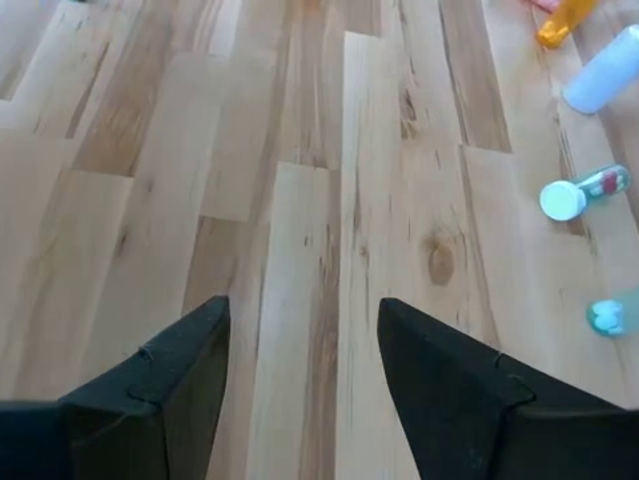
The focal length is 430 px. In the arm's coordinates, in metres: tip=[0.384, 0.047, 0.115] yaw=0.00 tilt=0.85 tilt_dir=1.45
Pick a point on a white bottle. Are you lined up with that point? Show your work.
White bottle: pixel (635, 48)
Spot straight below the gripper: (260, 399)
Error right in the picture ≈ 0.268 m
Error up in the picture ≈ 0.238 m
Picture right, in the arm's axes = (cos(yaw), sin(yaw)) = (cos(0.00), sin(0.00)) = (1.000, 0.000)
Picture up, in the arm's axes = (-sin(yaw), cos(yaw)) = (0.000, 1.000)
Move = error right * picture right + error up * picture up = 0.268 * (1.000, 0.000) + 0.238 * (0.000, 1.000) = (0.268, 0.238) m
Target = tip + move = (0.384, 0.047) + (0.268, 0.238) = (0.652, 0.285) m
Length of the move = sqrt(0.268^2 + 0.238^2) = 0.358 m
Lined up (within 0.02 m)? 0.358 >= 0.02, so no
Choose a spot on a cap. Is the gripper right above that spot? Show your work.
Cap: pixel (561, 195)
Spot straight below the gripper: (260, 399)
Error right in the picture ≈ 0.204 m
Error up in the picture ≈ 0.132 m
Picture right, in the arm's axes = (cos(yaw), sin(yaw)) = (cos(0.00), sin(0.00)) = (1.000, 0.000)
Picture up, in the arm's axes = (-sin(yaw), cos(yaw)) = (0.000, 1.000)
Move = error right * picture right + error up * picture up = 0.204 * (1.000, 0.000) + 0.132 * (0.000, 1.000) = (0.204, 0.132) m
Target = tip + move = (0.384, 0.047) + (0.204, 0.132) = (0.588, 0.179) m
Length of the move = sqrt(0.204^2 + 0.132^2) = 0.243 m
Lined up (within 0.02 m)? 0.243 >= 0.02, so no
